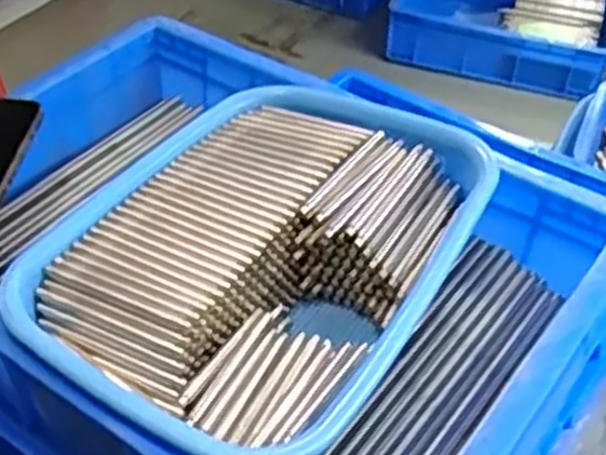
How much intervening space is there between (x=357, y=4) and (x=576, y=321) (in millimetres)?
1387

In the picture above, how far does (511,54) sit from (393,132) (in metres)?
1.05

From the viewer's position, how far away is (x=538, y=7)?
1.66 meters

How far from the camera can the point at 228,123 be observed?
592mm

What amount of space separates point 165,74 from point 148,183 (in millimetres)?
190

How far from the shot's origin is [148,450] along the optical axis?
1.277ft

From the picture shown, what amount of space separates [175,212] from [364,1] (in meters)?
1.30

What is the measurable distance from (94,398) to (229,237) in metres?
0.14

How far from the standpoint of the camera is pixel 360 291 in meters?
0.53

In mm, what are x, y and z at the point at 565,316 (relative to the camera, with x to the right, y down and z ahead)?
(141, 48, 462)

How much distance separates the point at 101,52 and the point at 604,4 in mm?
1278

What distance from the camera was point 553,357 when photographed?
440 mm

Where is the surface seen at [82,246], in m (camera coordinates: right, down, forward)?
(-0.127, 0.011, 0.482)

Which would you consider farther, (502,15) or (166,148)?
(502,15)

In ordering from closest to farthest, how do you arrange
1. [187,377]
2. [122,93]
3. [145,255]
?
[187,377], [145,255], [122,93]

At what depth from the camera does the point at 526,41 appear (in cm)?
152.9

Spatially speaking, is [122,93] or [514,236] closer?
[514,236]

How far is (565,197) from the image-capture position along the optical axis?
0.54 meters

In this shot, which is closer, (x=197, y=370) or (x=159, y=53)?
(x=197, y=370)

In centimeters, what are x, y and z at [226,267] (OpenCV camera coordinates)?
(-4.4, 2.3, 47.9)

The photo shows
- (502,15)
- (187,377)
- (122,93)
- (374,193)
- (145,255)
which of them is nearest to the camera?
(187,377)

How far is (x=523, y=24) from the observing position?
5.312 ft

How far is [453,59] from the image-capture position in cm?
157.7
